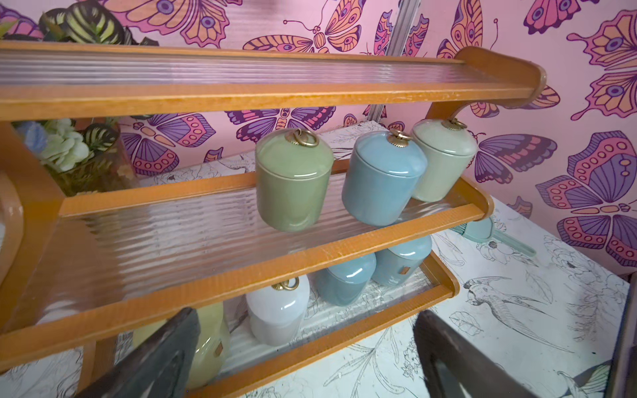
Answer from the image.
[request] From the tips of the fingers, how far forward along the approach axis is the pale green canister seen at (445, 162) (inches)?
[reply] ~7.3 inches
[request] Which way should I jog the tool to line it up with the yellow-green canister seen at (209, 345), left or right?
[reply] Left
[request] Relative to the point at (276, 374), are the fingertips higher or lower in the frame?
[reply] Higher
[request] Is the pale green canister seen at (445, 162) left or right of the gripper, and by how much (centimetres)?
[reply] 15.9 centimetres to the right
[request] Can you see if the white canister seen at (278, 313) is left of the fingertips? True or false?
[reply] True
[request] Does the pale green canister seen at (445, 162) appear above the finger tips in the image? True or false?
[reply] True
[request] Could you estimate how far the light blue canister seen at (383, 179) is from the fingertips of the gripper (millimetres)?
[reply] ~156 millimetres
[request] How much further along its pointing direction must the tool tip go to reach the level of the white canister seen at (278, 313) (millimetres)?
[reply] ~99 millimetres
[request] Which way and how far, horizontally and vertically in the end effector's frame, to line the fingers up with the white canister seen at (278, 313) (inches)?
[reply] 1.3 inches to the left, 5.1 inches down
